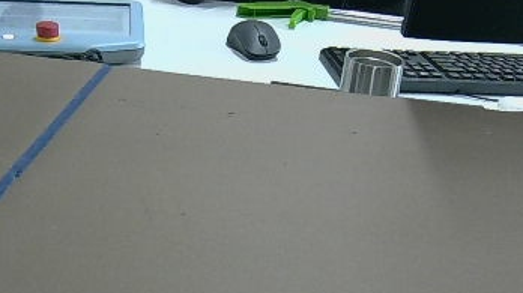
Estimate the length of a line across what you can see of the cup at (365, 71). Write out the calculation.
Physical size ≈ 5.4 cm
Endpoints: (343, 69), (400, 75)
Apparent size = √((400 - 343)² + (75 - 69)²) = 57 px
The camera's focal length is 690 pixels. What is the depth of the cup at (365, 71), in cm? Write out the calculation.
Distance = focal length × physical size / apparent size = 690 × 5.4 / 57 = 65.4 cm
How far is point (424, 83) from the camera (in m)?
0.94
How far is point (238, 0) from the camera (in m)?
1.28
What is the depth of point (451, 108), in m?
0.62
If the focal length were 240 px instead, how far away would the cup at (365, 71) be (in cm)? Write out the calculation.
Distance = focal length × physical size / apparent size = 240 × 5.4 / 57 = 22.7 cm
